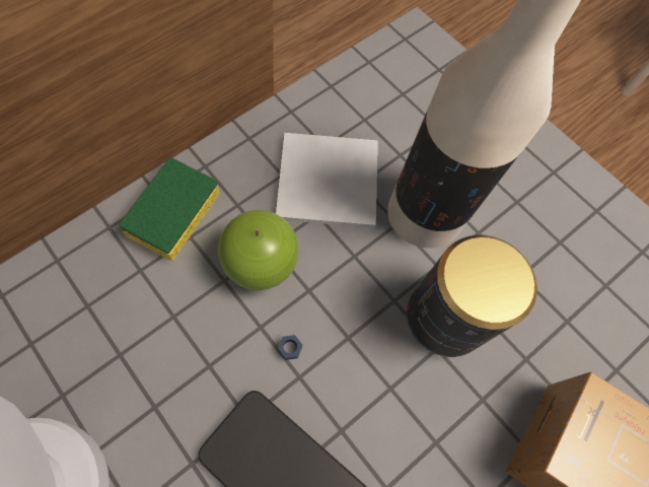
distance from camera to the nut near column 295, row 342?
roughly 471 mm

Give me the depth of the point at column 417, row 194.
roughly 456 mm

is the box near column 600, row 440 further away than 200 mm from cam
yes

